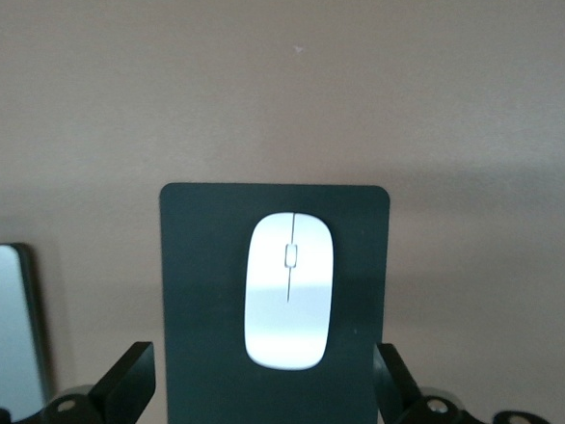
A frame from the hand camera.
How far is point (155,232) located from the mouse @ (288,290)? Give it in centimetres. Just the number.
10.7
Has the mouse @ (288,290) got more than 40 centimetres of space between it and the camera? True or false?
false
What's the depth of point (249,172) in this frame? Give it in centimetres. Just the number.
26.5
